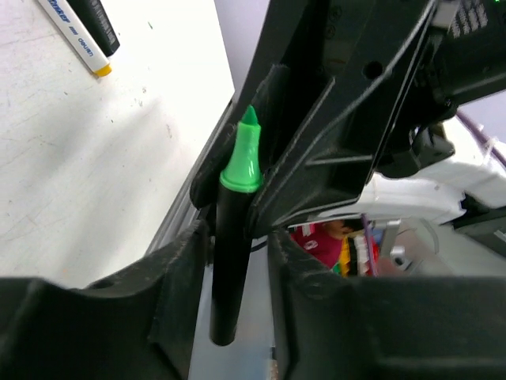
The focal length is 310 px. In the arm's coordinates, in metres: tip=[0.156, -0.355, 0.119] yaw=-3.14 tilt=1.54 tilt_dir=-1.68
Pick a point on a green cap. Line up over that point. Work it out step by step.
Green cap: at (241, 176)
Going straight down, the gripper lands at: (50, 247)
Error right in the image ≈ -0.046 m (as if seen from straight overhead; perspective puts the point's pixel right of the landing spot)
Error up in the image ≈ -0.003 m
Image right, in the arm's axes = (cos(yaw), sin(yaw)) = (cos(-3.14), sin(-3.14)) = (-1.000, -0.002)
Image up, in the arm's axes = (-sin(yaw), cos(yaw)) = (0.002, -1.000)
Move = error right * image right + error up * image up = -0.046 * (-1.000, -0.002) + (-0.003) * (0.002, -1.000) = (0.046, 0.003) m
Target = tip + move = (0.156, -0.355) + (0.046, 0.003) = (0.202, -0.352) m
Distance to move = sqrt(0.046^2 + 0.003^2) = 0.046 m
Lined up already (within 0.02 m)? 0.046 >= 0.02, so no
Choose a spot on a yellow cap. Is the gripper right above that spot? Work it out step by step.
Yellow cap: at (106, 70)
Going straight down, the gripper lands at: (50, 247)
Error right in the image ≈ -0.021 m (as if seen from straight overhead; perspective puts the point's pixel right of the landing spot)
Error up in the image ≈ 0.125 m
Image right, in the arm's axes = (cos(yaw), sin(yaw)) = (cos(-3.14), sin(-3.14)) = (-1.000, -0.002)
Image up, in the arm's axes = (-sin(yaw), cos(yaw)) = (0.002, -1.000)
Move = error right * image right + error up * image up = -0.021 * (-1.000, -0.002) + 0.125 * (0.002, -1.000) = (0.021, -0.125) m
Target = tip + move = (0.156, -0.355) + (0.021, -0.125) = (0.177, -0.480) m
Distance to move = sqrt(0.021^2 + (-0.125)^2) = 0.127 m
Lined up (within 0.02 m)? 0.127 >= 0.02, so no
